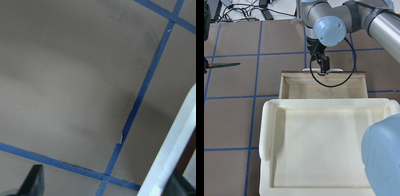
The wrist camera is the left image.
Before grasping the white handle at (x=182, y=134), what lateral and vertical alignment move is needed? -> Correction is 58 millimeters to the right and 35 millimeters up.
